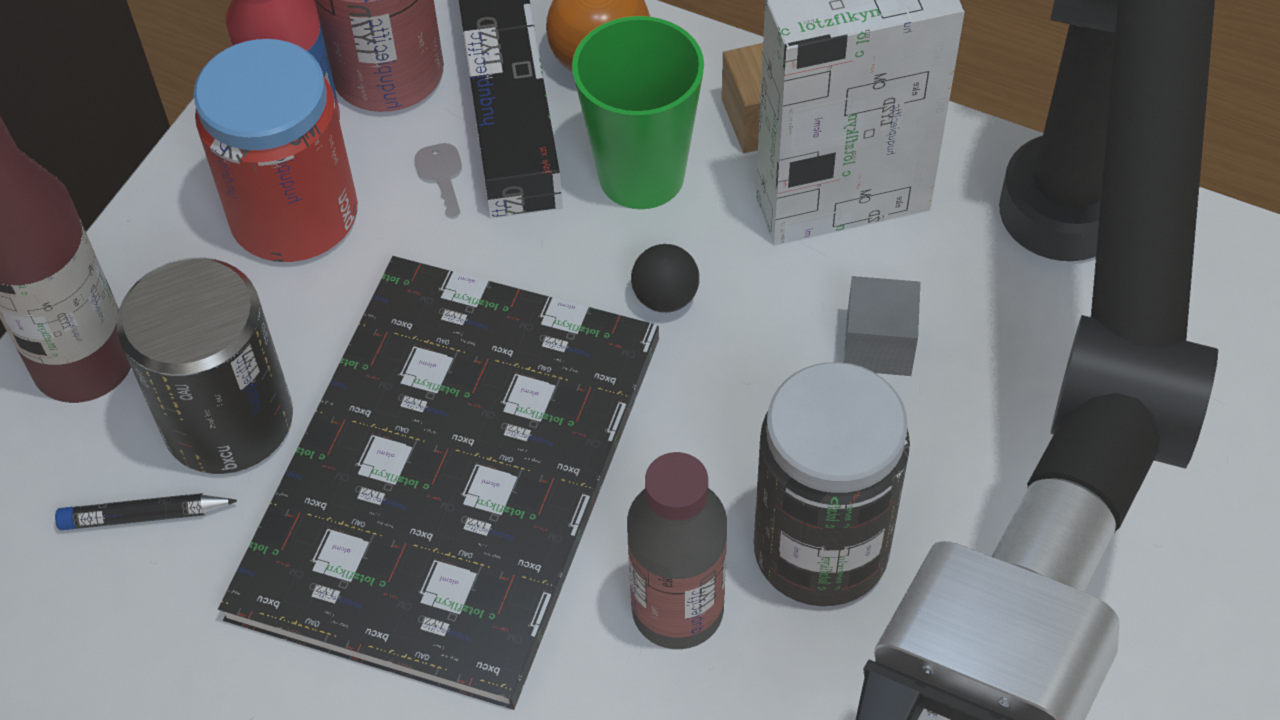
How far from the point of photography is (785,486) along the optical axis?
3.025 ft

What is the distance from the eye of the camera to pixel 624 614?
1.014 metres

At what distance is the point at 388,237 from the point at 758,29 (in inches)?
50.95

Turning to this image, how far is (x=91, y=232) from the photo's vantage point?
116.1 centimetres

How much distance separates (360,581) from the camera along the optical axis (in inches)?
39.83

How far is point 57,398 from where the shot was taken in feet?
3.584

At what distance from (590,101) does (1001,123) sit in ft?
0.908

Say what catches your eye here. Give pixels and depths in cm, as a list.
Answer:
- key (441, 172): 117.7 cm
- box (852, 110): 105.8 cm

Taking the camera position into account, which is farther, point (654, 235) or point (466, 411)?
point (654, 235)

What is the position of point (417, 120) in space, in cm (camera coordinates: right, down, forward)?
(-14.0, -15.0, 120.4)

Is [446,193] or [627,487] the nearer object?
[627,487]

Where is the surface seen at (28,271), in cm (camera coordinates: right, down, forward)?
(-31.5, -4.6, 99.0)

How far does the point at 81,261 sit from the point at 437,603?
0.858ft

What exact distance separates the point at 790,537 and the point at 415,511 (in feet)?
0.691

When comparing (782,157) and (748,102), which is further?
(748,102)

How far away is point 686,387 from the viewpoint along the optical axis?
1091mm

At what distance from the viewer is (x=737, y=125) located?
1180 millimetres

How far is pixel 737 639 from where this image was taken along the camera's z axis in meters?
1.005
